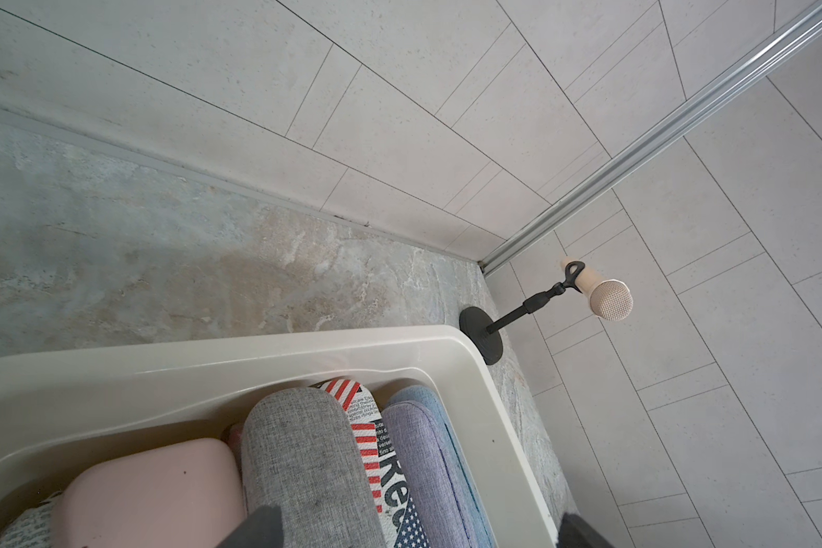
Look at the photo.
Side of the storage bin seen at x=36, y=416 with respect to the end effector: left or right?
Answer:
To reach the storage bin seen at x=36, y=416, the hand has to go left.
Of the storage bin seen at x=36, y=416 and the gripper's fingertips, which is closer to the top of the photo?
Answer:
The storage bin seen at x=36, y=416 is nearer the top of the photo than the gripper's fingertips.
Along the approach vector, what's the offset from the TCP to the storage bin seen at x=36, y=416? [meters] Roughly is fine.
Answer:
Projected onto the approach axis, the distance from the fingertips to the storage bin seen at x=36, y=416 comes to 0.04 m.
